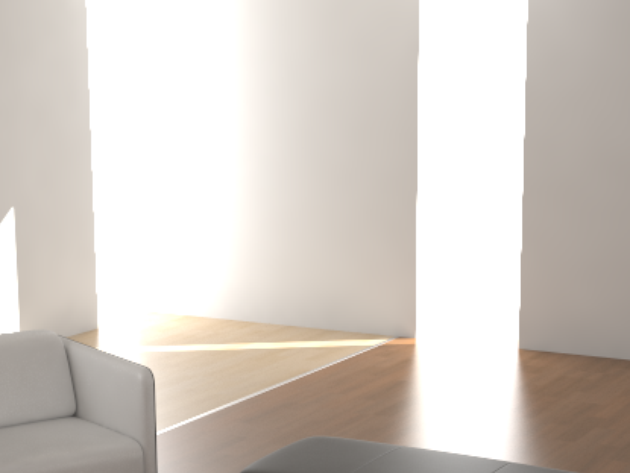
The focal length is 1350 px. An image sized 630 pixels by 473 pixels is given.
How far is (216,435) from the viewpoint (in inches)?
259

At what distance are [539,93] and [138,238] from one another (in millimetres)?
3204

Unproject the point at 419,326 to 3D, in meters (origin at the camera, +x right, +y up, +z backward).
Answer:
(0.69, -0.60, -8.98)

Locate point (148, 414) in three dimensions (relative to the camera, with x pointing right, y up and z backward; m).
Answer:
(-0.64, -0.68, -5.09)

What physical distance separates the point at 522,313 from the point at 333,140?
67.0 inches

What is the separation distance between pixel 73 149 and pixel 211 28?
51.6 inches

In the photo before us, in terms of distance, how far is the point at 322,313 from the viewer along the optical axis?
30.4 feet

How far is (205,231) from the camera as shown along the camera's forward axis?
31.7 feet

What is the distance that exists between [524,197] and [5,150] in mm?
3246

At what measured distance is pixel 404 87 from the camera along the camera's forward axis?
8.78 m

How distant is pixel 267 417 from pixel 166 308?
3.13 m

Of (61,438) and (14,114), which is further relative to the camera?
(14,114)

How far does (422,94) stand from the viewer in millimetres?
8803

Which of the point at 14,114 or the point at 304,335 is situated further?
the point at 304,335

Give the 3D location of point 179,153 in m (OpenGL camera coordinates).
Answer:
(-0.97, 0.59, -9.68)

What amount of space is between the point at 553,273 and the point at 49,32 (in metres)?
3.55

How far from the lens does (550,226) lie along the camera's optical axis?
8419 mm

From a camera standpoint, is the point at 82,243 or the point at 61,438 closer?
the point at 61,438

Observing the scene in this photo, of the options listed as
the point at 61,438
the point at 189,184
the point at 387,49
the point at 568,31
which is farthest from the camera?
the point at 189,184

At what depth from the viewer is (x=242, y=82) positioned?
30.7ft

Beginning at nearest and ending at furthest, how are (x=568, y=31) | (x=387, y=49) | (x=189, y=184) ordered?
(x=568, y=31), (x=387, y=49), (x=189, y=184)

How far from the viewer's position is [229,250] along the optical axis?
31.4 feet

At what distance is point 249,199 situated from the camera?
9.44m
